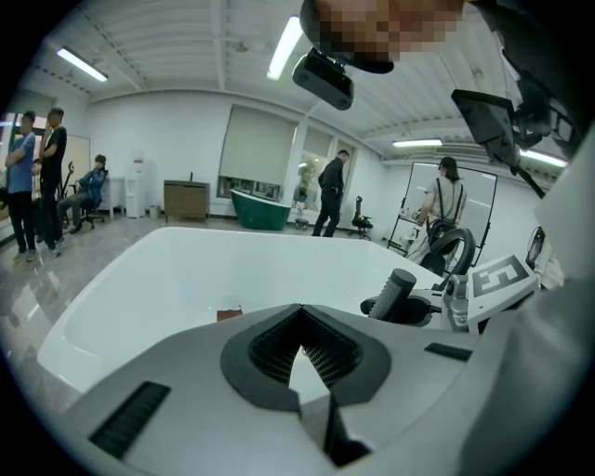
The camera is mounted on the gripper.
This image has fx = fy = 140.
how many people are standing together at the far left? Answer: two
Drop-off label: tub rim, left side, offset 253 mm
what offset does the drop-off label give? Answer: 253 mm
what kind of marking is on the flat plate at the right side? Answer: black blocky shape on white
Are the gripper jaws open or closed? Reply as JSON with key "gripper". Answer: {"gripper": "closed"}
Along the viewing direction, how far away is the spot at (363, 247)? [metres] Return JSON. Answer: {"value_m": 0.96}
